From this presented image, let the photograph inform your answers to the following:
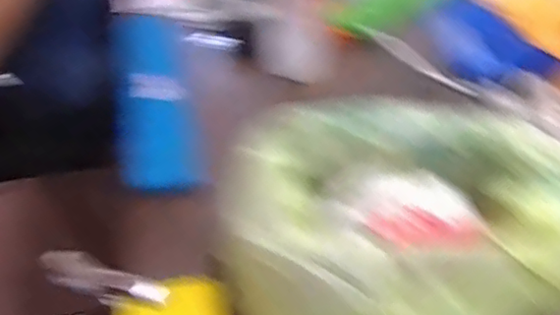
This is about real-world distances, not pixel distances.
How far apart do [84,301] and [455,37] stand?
40.50 inches

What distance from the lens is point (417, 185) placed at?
572 millimetres

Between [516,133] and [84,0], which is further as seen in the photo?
[84,0]

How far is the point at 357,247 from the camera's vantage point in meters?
0.485

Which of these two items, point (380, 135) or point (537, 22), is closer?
point (380, 135)

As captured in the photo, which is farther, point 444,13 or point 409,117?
point 444,13

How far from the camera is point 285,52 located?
2.944 ft

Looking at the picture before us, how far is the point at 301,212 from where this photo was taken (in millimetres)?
540

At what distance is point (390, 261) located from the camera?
48.8cm

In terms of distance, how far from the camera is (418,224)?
0.550 metres

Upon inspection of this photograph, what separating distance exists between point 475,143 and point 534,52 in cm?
26.3

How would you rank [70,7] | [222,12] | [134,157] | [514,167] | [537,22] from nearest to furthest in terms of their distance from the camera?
[514,167] < [537,22] < [134,157] < [222,12] < [70,7]

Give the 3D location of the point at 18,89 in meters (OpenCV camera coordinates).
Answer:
(-0.402, -0.105, 0.951)

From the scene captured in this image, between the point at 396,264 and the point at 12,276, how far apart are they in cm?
179.1

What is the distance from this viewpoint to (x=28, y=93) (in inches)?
37.86

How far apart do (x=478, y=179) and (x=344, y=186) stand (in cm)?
11.9

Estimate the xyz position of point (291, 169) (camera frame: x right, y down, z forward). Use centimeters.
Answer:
(1.0, 1.1, 56.4)

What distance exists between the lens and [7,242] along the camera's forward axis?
6.376 feet

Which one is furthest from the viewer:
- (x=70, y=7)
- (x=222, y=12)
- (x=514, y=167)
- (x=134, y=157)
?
(x=70, y=7)

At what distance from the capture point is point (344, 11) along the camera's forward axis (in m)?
0.889

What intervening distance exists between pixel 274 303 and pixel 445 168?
7.66 inches

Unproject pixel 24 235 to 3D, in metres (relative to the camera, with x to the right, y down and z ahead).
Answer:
(-0.780, 0.238, 1.907)

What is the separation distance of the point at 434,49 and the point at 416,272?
1.499 feet
